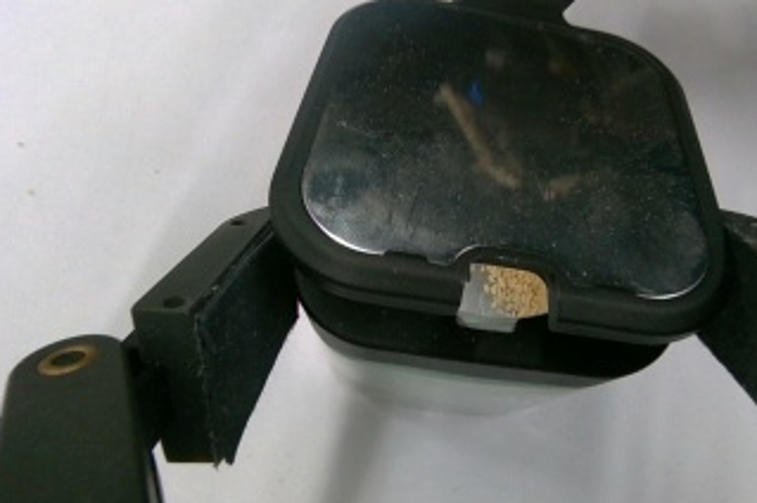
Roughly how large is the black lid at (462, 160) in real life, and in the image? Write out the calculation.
Real size ≈ 6.8 cm
Edge pixels: (289, 134), (712, 199)
Size in pixels = √((712 − 289)² + (199 − 134)²) = 428 px
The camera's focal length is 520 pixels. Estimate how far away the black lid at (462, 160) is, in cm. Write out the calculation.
Distance from the camera = focal length × real size ÷ size in pixels = 520 × 6.8 ÷ 428 = 8.3 cm
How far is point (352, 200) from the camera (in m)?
0.074
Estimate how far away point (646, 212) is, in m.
0.080
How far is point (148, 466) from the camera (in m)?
0.050
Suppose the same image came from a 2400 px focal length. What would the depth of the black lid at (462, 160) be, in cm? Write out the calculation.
Distance from the camera = focal length × real size ÷ size in pixels = 2400 × 6.8 ÷ 428 = 38.1 cm
